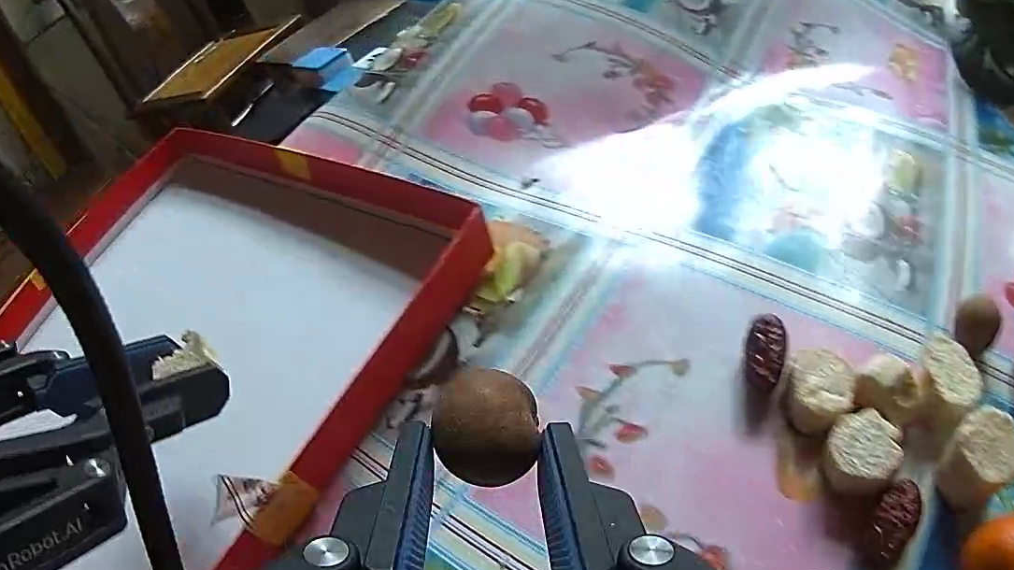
Judging by the image, how wide do you think the brown fruit at [482, 427] is? A rough figure will do.
2 cm
